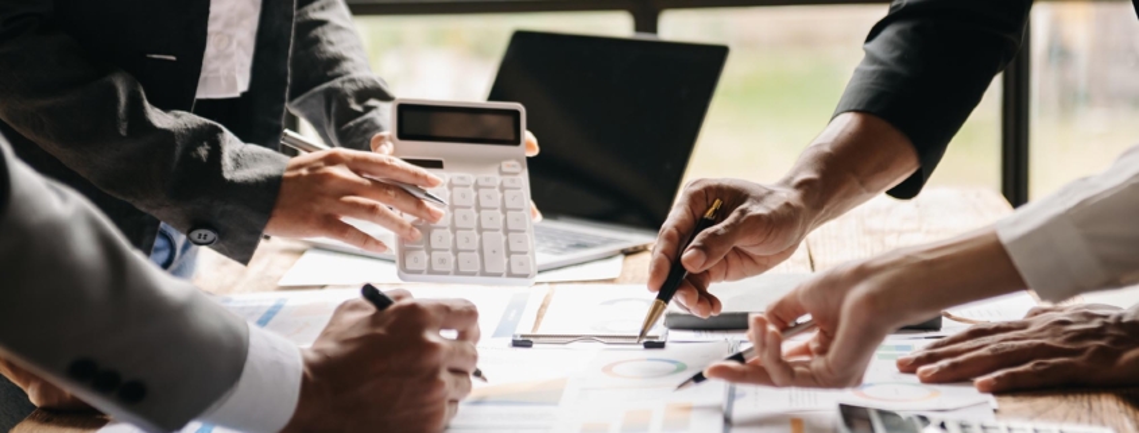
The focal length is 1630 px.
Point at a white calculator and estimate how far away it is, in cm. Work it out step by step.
Pixel: (469, 192)
Edge pixels: (454, 103), (483, 283)
Span in the image = √((483 - 454)² + (283 - 103)²) = 182 px
Actual span ≈ 14.9 cm
Distance = focal length · actual span / span in the image = 1630 · 14.9 / 182 = 133.4 cm
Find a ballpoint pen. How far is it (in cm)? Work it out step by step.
Pixel: (317, 147)
Edge pixels: (282, 135), (446, 204)
Span in the image = √((446 - 282)² + (204 - 135)²) = 178 px
Actual span ≈ 14.5 cm
Distance = focal length · actual span / span in the image = 1630 · 14.5 / 178 = 132.8 cm
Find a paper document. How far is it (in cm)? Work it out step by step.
Pixel: (387, 273)
Edge pixels: (285, 273), (619, 270)
Span in the image = √((619 - 285)² + (273 - 270)²) = 334 px
Actual span ≈ 28.9 cm
Distance = focal length · actual span / span in the image = 1630 · 28.9 / 334 = 141.0 cm
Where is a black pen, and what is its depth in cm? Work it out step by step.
Pixel: (675, 274)
Edge pixels: (638, 341), (717, 198)
Span in the image = √((717 - 638)² + (341 - 198)²) = 163 px
Actual span ≈ 11.9 cm
Distance = focal length · actual span / span in the image = 1630 · 11.9 / 163 = 119.0 cm
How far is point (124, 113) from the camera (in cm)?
127.2
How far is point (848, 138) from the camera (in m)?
1.323
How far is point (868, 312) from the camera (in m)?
1.030
